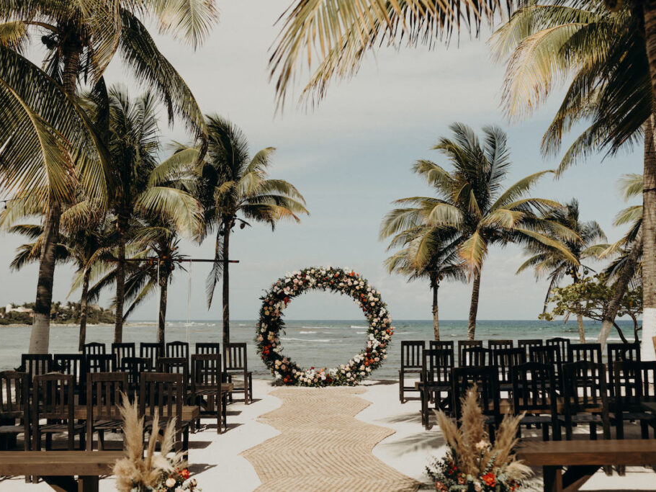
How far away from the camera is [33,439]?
570 centimetres

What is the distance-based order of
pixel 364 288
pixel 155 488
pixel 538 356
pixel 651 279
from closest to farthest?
pixel 155 488 < pixel 538 356 < pixel 651 279 < pixel 364 288

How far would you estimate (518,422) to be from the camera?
3621mm

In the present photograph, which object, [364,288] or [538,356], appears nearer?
[538,356]

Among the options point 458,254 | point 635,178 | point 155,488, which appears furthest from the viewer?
point 635,178

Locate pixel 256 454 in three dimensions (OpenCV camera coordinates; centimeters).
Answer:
(-85, 249, 695)

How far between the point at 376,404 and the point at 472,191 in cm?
839

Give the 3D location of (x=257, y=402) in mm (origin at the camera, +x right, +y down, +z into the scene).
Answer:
(-1382, 3059, 11399)

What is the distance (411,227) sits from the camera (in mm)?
18989

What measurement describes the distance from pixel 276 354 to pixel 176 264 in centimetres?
870

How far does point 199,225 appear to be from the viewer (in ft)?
51.9

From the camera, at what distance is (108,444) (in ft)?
23.7

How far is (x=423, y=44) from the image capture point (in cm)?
515

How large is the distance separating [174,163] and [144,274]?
710cm

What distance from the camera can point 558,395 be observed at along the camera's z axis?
7708 millimetres

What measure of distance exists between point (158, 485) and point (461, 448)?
6.26 ft

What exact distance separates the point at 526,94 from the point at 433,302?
15.7m

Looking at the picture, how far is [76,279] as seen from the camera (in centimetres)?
2510

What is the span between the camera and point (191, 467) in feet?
20.8

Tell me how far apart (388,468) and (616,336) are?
226 feet

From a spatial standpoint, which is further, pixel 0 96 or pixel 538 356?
pixel 538 356

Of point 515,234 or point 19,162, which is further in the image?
point 515,234

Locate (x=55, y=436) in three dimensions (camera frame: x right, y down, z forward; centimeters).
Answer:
(-384, 268, 817)
